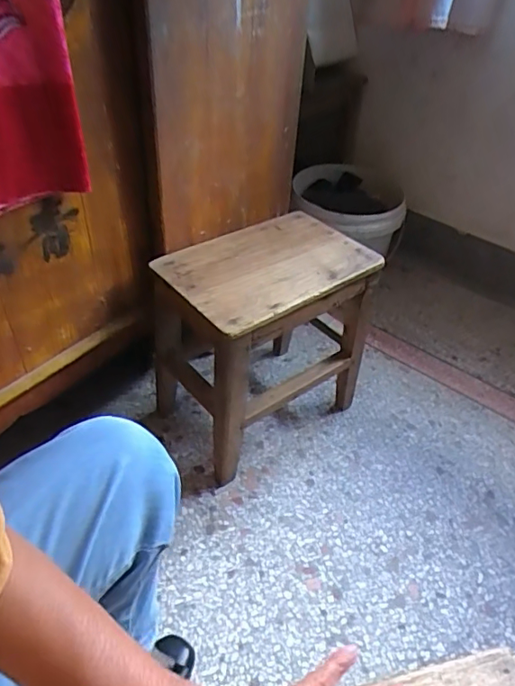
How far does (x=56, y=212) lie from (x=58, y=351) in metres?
0.212

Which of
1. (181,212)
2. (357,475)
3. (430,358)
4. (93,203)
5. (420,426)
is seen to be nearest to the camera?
(93,203)

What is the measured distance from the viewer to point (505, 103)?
1213mm

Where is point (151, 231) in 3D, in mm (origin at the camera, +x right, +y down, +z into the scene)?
(-164, -172, 822)

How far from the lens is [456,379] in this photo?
3.860ft

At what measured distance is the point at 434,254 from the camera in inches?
56.26

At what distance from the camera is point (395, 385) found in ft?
3.746

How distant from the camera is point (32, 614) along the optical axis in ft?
1.007

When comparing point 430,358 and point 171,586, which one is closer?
point 171,586

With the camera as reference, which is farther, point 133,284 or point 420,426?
point 420,426

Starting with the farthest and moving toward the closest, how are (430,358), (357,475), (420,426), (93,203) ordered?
(430,358) > (420,426) > (357,475) > (93,203)

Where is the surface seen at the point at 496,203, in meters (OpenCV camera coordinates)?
(0.598, -0.348, 1.327)

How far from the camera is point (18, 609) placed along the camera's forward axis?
0.306 metres

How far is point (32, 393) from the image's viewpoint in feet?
2.494

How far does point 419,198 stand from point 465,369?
473mm

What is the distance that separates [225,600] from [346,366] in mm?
438

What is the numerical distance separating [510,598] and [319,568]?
0.292m

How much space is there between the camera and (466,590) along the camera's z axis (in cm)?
81.0

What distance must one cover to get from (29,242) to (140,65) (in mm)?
251

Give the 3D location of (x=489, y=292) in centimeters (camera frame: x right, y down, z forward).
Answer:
(61.0, -13.4, 139.6)

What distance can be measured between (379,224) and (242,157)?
0.413 m

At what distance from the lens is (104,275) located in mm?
795

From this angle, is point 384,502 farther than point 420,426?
No
